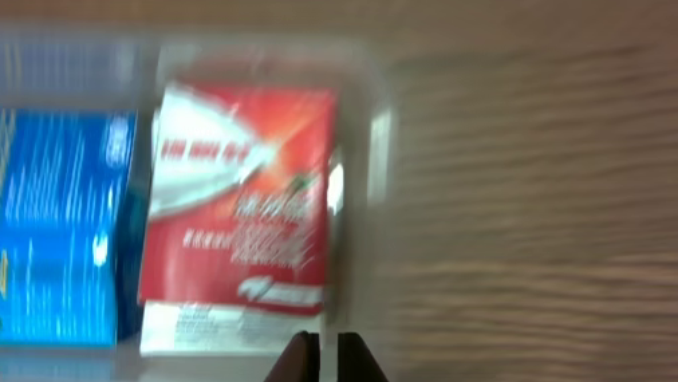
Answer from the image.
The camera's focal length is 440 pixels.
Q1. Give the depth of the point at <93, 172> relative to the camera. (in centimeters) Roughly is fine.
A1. 20

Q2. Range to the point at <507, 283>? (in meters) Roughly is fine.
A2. 0.24

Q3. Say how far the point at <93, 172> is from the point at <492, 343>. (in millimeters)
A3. 220

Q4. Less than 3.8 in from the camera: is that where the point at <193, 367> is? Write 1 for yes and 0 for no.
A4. 0

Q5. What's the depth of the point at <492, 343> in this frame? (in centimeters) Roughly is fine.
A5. 23

